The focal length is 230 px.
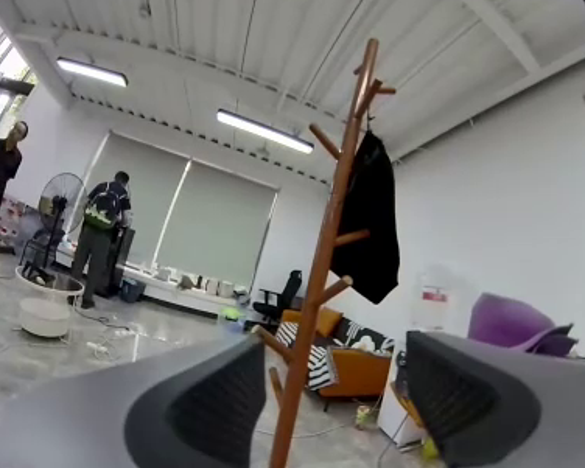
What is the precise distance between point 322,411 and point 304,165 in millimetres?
3599

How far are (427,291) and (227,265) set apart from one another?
332.9 cm

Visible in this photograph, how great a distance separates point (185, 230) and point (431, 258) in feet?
12.141

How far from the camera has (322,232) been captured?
424 millimetres

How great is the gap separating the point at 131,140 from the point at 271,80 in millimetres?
3098

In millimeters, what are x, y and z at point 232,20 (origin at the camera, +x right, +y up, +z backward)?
(-595, 1801, -1593)

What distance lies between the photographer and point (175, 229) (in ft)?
12.766

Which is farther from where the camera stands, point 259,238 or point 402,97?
point 259,238

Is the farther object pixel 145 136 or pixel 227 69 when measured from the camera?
pixel 145 136

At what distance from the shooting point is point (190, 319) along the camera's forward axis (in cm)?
332.5

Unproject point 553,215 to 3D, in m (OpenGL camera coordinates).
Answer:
(1.537, 0.096, -0.879)

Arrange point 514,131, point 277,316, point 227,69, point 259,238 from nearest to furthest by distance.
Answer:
1. point 514,131
2. point 227,69
3. point 277,316
4. point 259,238

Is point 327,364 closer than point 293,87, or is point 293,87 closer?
point 327,364

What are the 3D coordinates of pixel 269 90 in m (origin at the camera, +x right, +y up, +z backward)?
(-0.290, 1.546, -2.328)

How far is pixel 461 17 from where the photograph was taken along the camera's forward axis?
37.69 inches

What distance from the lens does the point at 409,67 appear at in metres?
1.543

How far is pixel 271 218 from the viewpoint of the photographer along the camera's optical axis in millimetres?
4296

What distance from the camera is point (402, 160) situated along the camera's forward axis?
2.691 m

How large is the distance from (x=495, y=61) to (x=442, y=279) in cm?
178.7

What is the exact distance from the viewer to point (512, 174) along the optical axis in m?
1.204

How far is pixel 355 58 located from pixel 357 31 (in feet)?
0.851

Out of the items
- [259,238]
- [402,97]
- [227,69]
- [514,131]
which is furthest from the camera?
[259,238]

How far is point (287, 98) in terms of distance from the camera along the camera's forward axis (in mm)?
2378
